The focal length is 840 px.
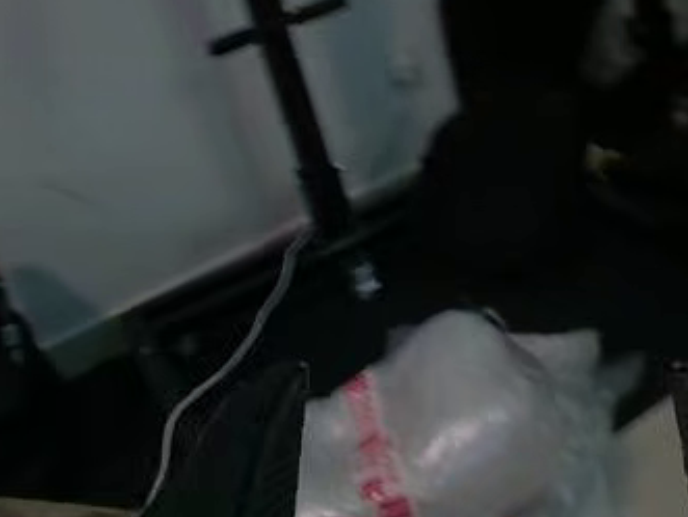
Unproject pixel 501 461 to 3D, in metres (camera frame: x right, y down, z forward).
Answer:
(0.168, 0.216, 0.885)

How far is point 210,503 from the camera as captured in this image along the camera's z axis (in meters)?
0.080

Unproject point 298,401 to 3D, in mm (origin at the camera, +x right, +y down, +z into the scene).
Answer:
(-5, 17, 101)

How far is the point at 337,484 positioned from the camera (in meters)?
0.899

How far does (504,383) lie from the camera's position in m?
0.913

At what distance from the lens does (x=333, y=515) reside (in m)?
0.862

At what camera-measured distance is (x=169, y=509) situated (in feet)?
0.266

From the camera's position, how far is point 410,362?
0.990 m

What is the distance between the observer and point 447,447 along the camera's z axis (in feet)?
2.898

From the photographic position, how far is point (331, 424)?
3.314 feet

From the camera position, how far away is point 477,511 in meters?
0.885
